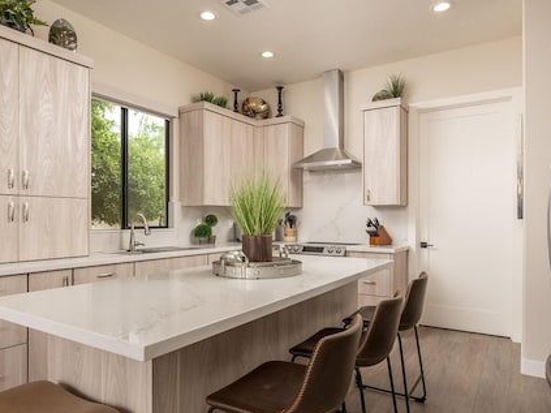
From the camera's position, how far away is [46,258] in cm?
275

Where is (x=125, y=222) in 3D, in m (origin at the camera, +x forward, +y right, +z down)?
(3.92, -1.44, 0.15)

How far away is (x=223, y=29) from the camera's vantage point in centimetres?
371

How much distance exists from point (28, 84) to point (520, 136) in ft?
13.4

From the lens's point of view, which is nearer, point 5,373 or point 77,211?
point 5,373

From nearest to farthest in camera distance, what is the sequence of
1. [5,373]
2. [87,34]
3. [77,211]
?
[5,373]
[77,211]
[87,34]

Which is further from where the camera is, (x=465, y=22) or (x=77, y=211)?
(x=465, y=22)

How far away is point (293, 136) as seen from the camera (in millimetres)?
5012

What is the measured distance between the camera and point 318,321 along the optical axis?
239 centimetres

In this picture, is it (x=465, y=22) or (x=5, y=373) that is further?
(x=465, y=22)

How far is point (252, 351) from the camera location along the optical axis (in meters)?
1.77

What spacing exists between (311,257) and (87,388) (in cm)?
171

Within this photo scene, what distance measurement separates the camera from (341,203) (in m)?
4.97

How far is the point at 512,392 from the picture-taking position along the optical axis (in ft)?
9.05

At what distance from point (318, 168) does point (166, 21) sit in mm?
2345

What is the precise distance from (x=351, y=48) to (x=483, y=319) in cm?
301

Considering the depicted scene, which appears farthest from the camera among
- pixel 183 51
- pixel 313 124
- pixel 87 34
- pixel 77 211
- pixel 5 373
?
pixel 313 124

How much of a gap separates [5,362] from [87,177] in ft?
4.39

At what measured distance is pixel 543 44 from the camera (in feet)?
10.00

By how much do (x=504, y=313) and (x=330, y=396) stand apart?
11.6 ft

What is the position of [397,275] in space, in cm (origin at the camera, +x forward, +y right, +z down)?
(416, 121, 69)

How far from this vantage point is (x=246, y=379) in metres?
1.48

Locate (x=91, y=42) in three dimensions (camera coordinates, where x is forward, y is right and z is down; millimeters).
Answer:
(3514, -1573, -1401)
